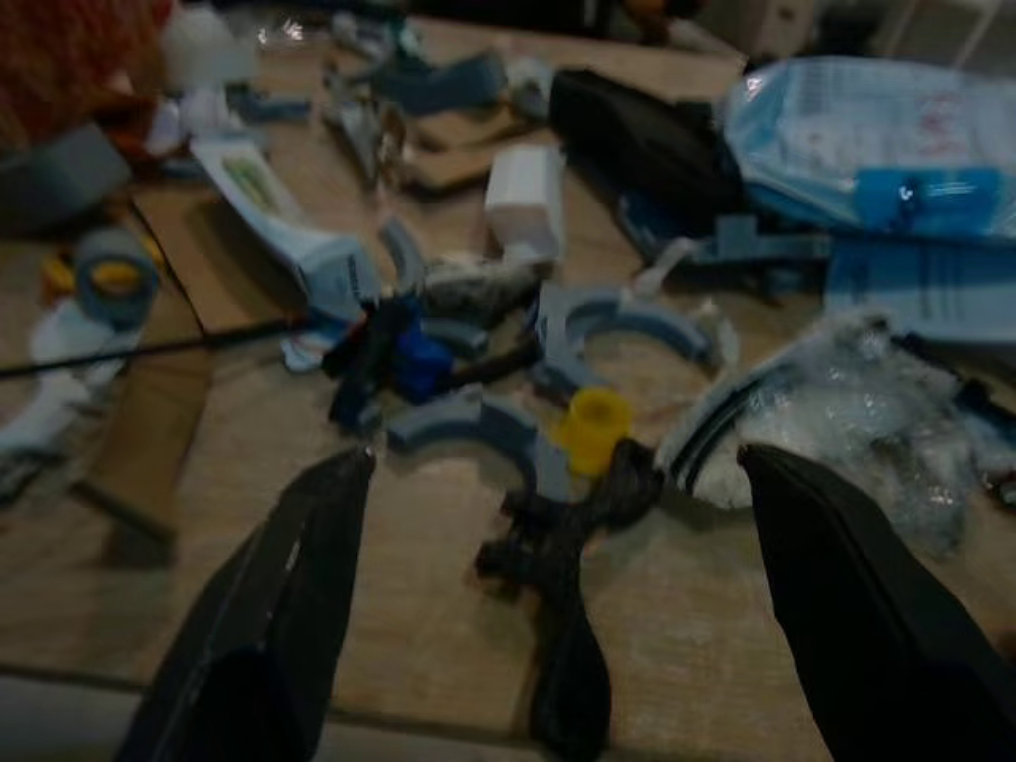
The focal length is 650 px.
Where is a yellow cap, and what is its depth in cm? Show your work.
Pixel: (591, 426)
Opposite edges: (565, 411), (614, 447)
Size in the image = √((614 - 565)² + (447 - 411)²) = 61 px
Actual size ≈ 2.0 cm
Depth = focal length × actual size / size in the image = 650 × 2.0 / 61 = 21.3 cm
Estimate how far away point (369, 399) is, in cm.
21.6
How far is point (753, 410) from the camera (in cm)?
23.4
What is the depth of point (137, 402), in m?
0.188
